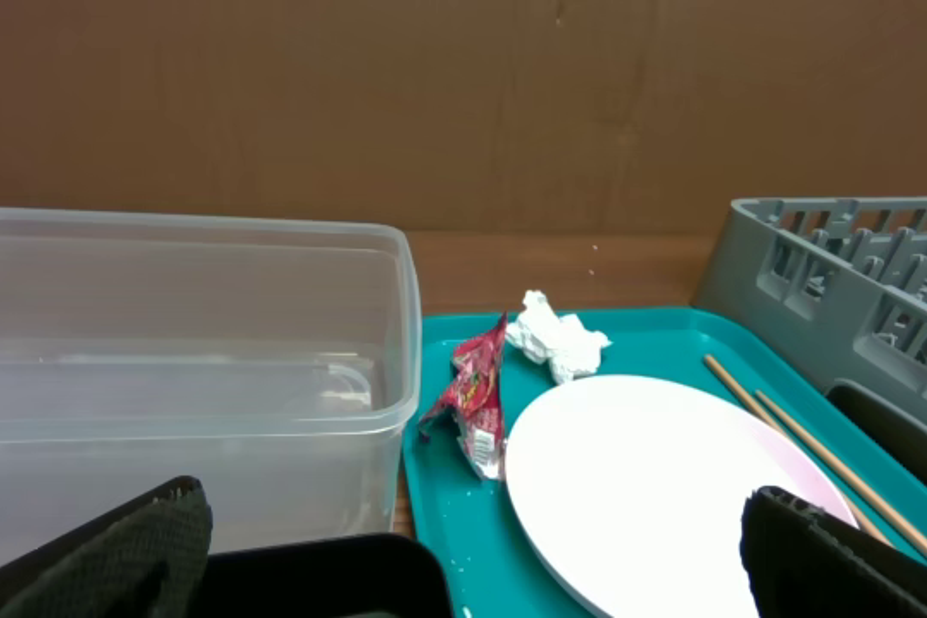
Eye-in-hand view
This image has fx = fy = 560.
Input: Quick one, camera's view: which side of the wooden chopstick near (x=886, y=512) is farther from the gripper, right or left?
Output: right
Input: Measuring the wooden chopstick near (x=886, y=512)'s sideways offset from the gripper along the camera's right-to-left axis, is it positive or negative?
Output: negative
